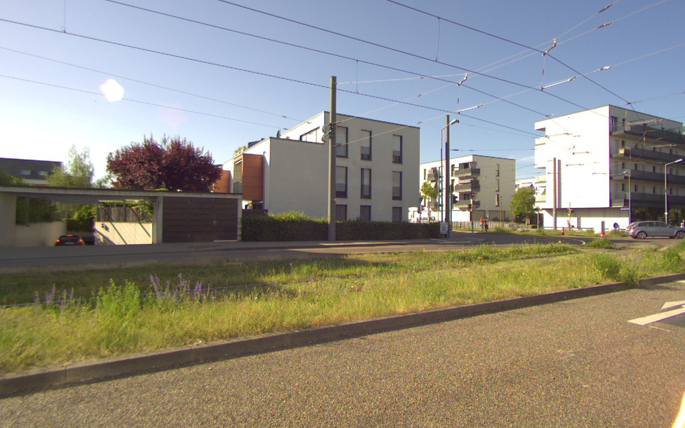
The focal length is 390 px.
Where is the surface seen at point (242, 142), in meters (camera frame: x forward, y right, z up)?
(33.70, -8.65, 5.90)

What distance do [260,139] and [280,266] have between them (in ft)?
62.5

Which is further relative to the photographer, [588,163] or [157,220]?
[588,163]

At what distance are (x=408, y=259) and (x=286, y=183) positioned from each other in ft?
53.7

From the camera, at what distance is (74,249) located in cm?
1576

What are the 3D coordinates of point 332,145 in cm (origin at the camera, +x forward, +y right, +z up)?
(2455, -62, 413)

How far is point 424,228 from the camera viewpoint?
29.6 m

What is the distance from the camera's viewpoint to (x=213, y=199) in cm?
2136

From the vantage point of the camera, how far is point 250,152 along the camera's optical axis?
89.7 feet

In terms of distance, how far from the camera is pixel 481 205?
76571 mm

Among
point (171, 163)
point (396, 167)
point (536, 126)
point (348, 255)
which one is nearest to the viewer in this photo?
point (348, 255)

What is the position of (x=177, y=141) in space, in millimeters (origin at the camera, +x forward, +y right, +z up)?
(28189, -11881, 5066)

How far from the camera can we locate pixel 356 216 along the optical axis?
2656cm

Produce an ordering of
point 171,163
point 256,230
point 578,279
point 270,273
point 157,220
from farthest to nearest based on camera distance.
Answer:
point 171,163 > point 256,230 > point 157,220 > point 270,273 > point 578,279

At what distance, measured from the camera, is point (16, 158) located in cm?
5961

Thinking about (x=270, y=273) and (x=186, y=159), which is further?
(x=186, y=159)

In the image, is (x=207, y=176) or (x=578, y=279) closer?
(x=578, y=279)

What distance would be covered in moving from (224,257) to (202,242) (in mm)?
7474

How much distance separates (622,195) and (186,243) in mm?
55219

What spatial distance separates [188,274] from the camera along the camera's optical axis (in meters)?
8.91

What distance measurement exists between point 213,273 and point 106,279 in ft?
7.28

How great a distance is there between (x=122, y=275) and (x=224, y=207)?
13.0 m

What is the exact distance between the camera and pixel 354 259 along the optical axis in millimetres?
12861
